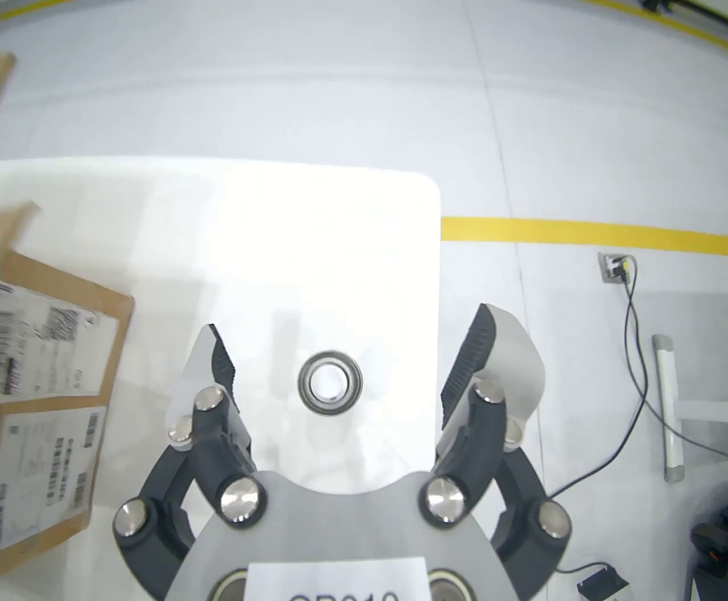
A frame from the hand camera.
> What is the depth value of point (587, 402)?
About 0.80 m.
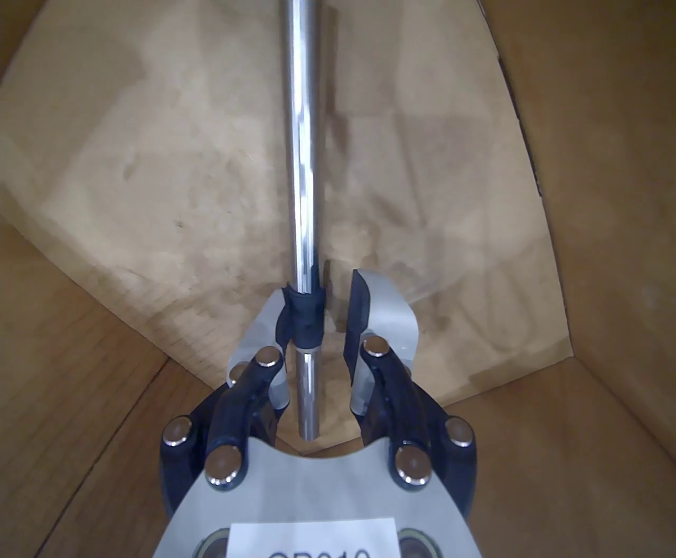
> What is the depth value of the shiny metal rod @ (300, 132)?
About 0.11 m.
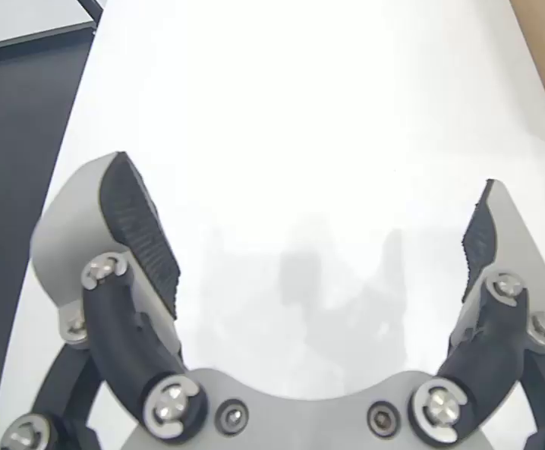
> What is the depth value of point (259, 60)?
About 0.28 m.
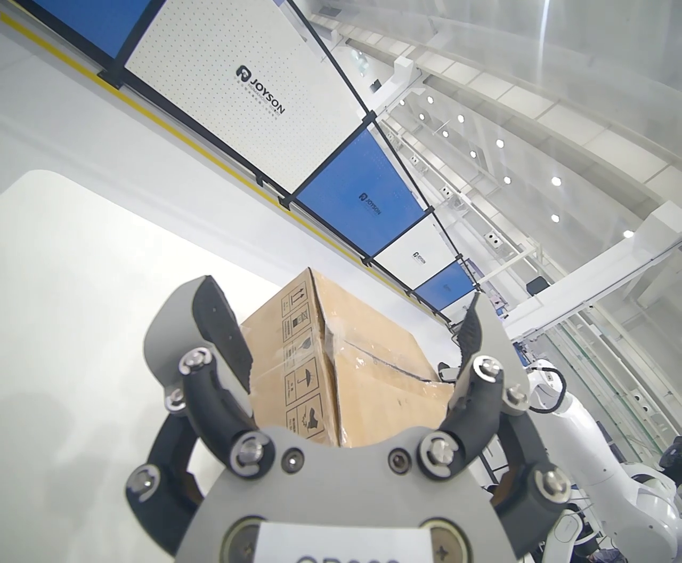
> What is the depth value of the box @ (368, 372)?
About 0.30 m.
